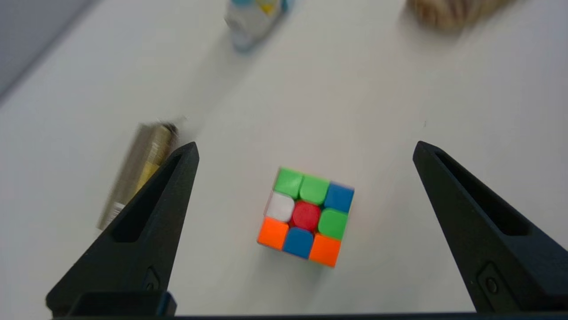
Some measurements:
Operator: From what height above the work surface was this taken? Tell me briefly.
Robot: It's 25.9 centimeters up.
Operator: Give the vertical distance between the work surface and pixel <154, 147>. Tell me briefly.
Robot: Its height is 3.6 centimeters.
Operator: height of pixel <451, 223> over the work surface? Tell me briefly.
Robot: It's 16.0 centimeters up.
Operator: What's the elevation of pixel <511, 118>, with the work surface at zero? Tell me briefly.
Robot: Its height is 0.0 centimeters.
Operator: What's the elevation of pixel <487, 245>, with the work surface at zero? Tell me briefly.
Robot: It's 17.6 centimeters up.
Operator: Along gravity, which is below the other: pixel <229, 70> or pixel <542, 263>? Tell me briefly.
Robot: Pixel <229, 70> is lower.
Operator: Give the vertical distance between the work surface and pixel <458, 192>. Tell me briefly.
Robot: It's 16.6 centimeters up.
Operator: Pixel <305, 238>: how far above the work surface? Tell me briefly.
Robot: It's 5.8 centimeters up.
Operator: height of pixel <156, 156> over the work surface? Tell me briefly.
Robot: Its height is 3.5 centimeters.
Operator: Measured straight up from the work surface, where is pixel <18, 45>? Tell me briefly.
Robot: Its height is 2.0 centimeters.
